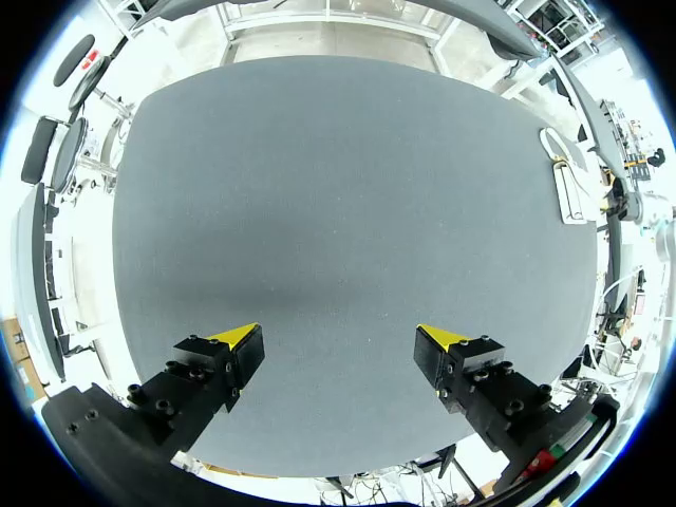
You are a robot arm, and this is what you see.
Q1. How far does the spot at (x=231, y=116) sit from the spot at (x=355, y=172)? Report lengths in centimeters. No need to be exact. Use a full sentence.
A1. The real-world distance between the spot at (x=355, y=172) and the spot at (x=231, y=116) is approximately 18 cm.

Q2. Which is at a greater distance from the camera, the spot at (x=458, y=420) or the spot at (x=231, y=116)? Use a full sentence.
A2. Comparing how far the spot at (x=458, y=420) and the spot at (x=231, y=116) are from the camera, the farther is the spot at (x=458, y=420).

Q3. Where along the depth axis is the spot at (x=164, y=189), counting from the camera? Report lengths in centimeters. No need to be exact. Use a full sentence.
A3. The camera is separated from the spot at (x=164, y=189) by 22 cm.

Q4. Tell me how far into the scene the spot at (x=355, y=172) sits, measured from the camera. Report lengths in centimeters. No need to be exact. Use a full sentence.
A4. The spot at (x=355, y=172) lies at roughly 25 cm from the camera.

